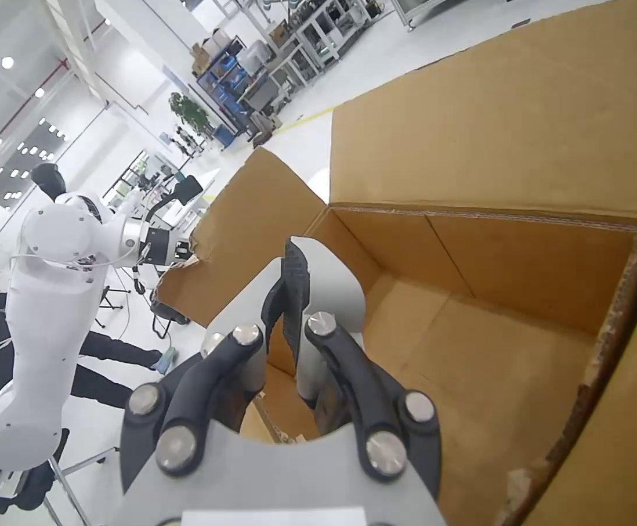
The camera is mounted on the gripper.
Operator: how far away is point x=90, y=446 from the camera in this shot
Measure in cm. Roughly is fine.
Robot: 197 cm.
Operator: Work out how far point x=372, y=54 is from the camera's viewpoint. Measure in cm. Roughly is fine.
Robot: 337 cm.
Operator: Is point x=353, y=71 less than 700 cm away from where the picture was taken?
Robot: Yes.
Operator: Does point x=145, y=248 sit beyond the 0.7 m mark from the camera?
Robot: No.
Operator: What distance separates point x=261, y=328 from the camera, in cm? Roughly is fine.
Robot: 9 cm.
